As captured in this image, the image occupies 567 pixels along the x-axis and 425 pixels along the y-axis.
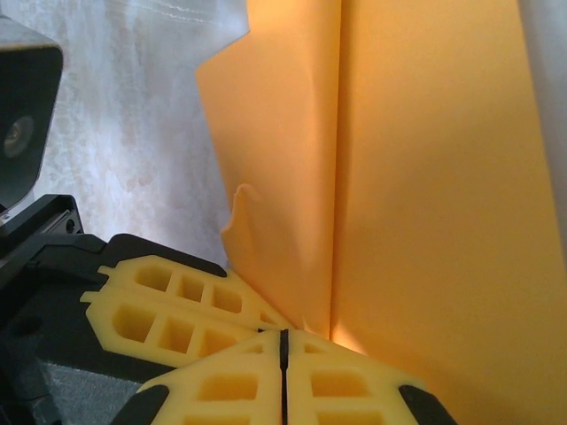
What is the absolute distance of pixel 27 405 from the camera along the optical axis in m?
0.082

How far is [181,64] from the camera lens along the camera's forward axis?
0.146 m

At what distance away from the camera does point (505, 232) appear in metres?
0.065

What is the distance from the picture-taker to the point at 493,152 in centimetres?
6.5

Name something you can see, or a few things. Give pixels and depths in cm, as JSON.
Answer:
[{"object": "paper", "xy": [425, 177], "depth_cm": 7.5}]

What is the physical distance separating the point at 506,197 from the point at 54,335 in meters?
0.100

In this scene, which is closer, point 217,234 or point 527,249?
point 527,249

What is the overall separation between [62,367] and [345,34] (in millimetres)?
99

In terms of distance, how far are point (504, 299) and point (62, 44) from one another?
1.164ft

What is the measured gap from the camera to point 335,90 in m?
0.087

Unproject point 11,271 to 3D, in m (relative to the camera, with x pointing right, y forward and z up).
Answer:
(-0.070, 0.089, -0.014)

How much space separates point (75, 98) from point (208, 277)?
250 mm

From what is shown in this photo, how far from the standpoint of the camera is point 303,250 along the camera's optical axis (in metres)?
0.101

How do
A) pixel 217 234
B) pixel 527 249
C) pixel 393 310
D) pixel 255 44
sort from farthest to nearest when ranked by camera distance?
pixel 217 234
pixel 255 44
pixel 393 310
pixel 527 249

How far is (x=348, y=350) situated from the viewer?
3.05 inches

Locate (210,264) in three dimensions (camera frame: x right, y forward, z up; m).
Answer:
(-0.026, 0.122, -0.017)

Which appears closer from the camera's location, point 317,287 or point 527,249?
point 527,249

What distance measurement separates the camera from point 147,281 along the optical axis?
107 millimetres
